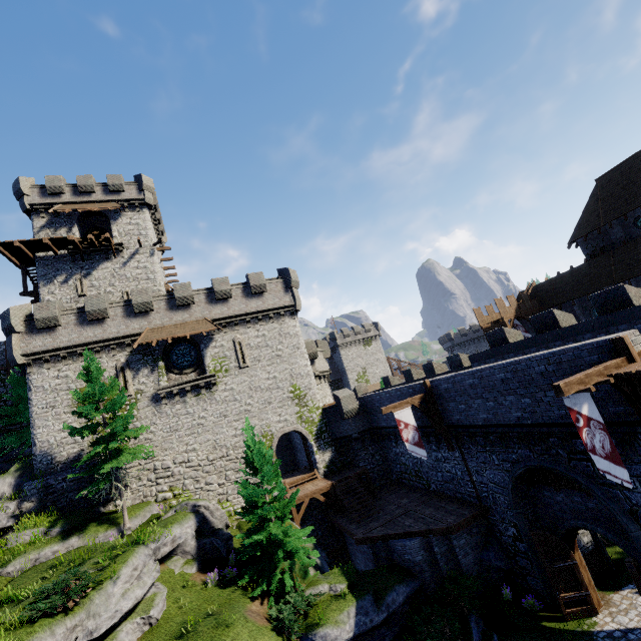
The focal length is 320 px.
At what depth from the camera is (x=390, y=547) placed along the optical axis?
17.2 meters

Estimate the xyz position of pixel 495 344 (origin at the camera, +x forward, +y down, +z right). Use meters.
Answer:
(19.02, 1.40, 10.37)

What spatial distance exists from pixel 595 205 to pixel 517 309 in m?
13.4

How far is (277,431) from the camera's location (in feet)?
83.1

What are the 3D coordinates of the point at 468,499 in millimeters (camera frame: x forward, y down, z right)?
(18188, 10145, 8383)

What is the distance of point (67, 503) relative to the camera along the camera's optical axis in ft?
64.5

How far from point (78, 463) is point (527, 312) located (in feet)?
136

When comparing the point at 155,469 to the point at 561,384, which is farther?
the point at 155,469

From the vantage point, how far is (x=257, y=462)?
16891 mm

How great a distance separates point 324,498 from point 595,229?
3705cm

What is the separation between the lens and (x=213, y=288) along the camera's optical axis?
26453 mm

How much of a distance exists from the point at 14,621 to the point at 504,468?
66.9 ft

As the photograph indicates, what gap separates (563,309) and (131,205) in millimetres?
47258

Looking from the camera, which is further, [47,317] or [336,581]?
[47,317]

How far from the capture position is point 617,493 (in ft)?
36.7

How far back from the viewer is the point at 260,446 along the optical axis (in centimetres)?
1738

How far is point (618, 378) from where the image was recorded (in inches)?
357

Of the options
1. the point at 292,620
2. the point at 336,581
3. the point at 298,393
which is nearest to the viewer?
the point at 292,620

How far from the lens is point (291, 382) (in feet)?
88.2

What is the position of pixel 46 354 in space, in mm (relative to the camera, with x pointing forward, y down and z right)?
(22141, 2318, -18923)

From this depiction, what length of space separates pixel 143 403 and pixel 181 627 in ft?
46.8

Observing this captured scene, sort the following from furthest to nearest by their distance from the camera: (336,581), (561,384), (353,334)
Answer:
(353,334)
(336,581)
(561,384)

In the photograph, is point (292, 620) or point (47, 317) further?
point (47, 317)
